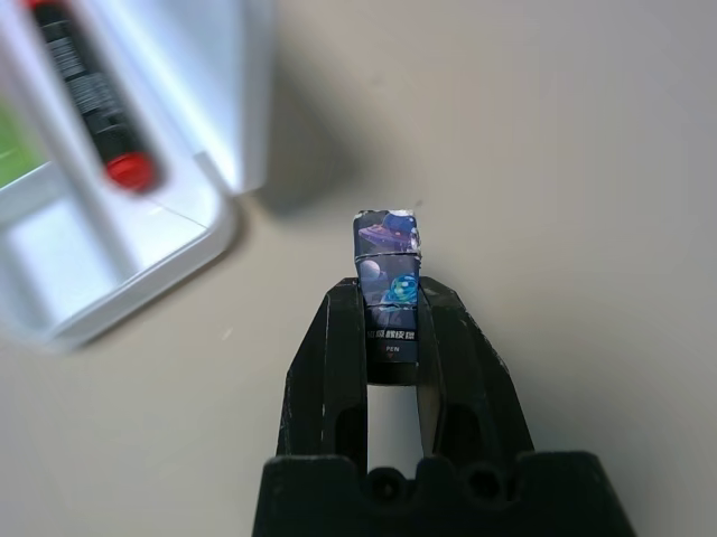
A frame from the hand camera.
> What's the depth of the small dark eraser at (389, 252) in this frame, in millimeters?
122 millimeters or so.
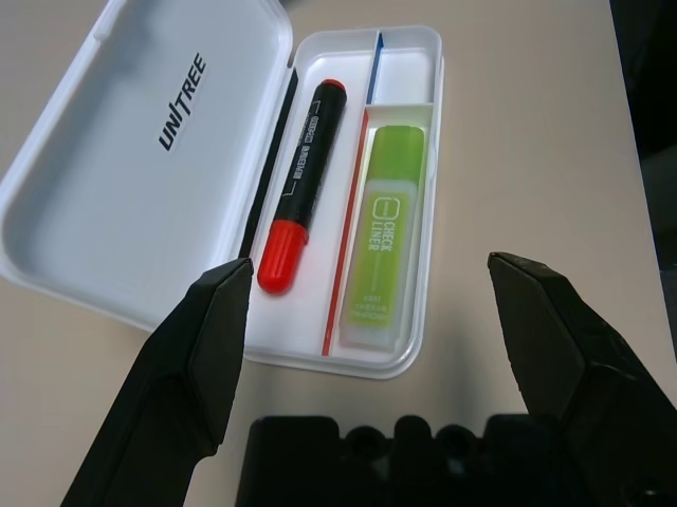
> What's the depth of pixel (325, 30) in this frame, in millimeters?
297 millimeters or so.
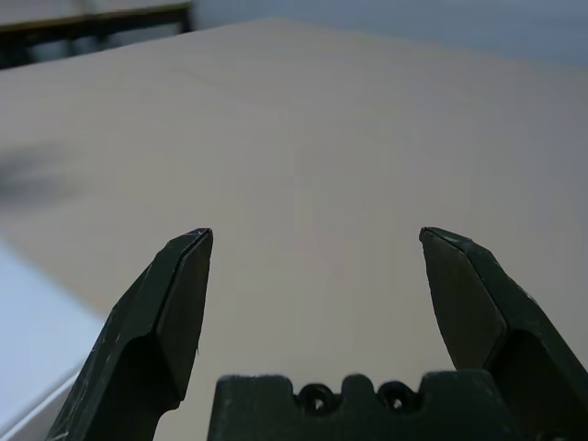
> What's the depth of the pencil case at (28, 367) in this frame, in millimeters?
212 millimeters or so.
